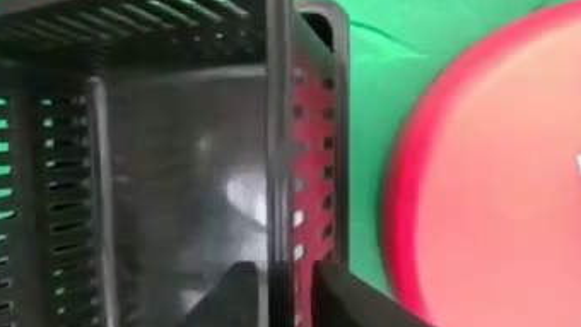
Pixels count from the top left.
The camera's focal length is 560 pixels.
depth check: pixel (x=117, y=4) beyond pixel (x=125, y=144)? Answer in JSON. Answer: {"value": false}
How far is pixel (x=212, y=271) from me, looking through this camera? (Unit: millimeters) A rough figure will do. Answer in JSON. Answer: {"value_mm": 192}
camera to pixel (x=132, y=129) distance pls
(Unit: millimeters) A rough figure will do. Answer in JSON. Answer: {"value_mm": 199}
